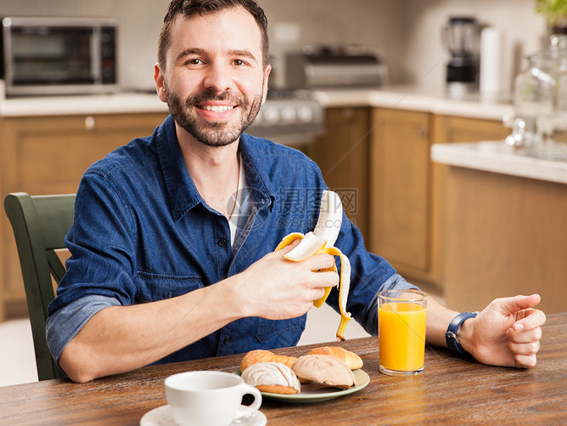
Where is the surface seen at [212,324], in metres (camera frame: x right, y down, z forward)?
(-0.09, 0.14, 1.05)

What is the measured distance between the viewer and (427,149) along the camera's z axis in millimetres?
3553

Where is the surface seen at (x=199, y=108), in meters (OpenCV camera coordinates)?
(-0.12, -0.15, 1.20)

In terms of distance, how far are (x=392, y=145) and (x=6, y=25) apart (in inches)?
66.9

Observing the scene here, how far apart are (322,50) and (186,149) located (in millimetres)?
3089

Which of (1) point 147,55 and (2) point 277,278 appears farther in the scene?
(1) point 147,55

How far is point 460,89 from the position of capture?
382 cm

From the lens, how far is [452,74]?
13.0 feet

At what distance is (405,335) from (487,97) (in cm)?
273

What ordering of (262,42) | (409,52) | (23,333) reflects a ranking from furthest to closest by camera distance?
(409,52)
(23,333)
(262,42)

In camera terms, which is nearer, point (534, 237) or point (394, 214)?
point (534, 237)

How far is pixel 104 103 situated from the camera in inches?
131

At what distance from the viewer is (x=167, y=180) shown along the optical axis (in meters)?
1.25

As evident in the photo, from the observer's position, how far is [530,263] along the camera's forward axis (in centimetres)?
225

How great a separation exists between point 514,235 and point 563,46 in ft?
1.70

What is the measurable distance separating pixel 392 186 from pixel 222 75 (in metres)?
2.65

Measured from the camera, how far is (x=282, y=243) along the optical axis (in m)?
1.04

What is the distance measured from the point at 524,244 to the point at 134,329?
1.49 metres

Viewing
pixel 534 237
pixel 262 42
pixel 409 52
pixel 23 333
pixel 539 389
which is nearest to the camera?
pixel 539 389

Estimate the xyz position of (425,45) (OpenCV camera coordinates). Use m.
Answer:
(0.78, -0.91, 4.56)

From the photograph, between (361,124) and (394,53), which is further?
(394,53)

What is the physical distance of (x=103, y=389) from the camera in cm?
98

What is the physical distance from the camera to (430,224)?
3.58 meters
